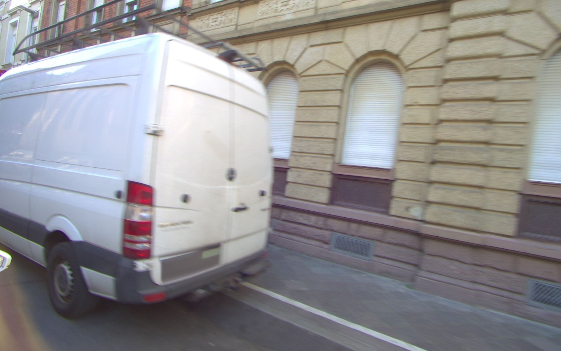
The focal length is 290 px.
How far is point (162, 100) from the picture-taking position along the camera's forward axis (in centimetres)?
231

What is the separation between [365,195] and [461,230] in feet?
5.29

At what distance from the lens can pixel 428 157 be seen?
15.5 ft

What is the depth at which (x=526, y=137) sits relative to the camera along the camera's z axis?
3.98 meters

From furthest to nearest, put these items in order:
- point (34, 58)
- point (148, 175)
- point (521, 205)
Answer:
point (521, 205)
point (34, 58)
point (148, 175)

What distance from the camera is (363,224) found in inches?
204

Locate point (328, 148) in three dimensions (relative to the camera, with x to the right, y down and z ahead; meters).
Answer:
(0.91, -0.66, 5.60)

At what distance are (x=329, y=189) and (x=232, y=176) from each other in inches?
122

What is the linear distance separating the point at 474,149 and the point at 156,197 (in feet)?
14.1

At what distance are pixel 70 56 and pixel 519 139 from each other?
5622 millimetres

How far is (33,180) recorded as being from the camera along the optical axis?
305 centimetres

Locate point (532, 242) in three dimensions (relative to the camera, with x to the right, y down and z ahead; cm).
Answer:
(344, 78, 396)

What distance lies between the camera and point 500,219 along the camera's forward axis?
409cm

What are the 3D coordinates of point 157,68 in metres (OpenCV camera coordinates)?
(-0.99, -0.88, 2.29)

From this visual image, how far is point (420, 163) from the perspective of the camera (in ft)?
15.7

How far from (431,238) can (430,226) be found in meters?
0.18

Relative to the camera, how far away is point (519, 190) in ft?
13.1

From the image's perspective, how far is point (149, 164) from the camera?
2239mm

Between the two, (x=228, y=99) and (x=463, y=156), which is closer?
(x=228, y=99)

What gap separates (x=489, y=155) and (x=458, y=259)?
1515 mm

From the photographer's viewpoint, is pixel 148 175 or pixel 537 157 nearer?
pixel 148 175

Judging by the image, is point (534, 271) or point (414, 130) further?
point (414, 130)

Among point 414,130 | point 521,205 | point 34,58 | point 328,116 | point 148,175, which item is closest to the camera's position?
point 148,175
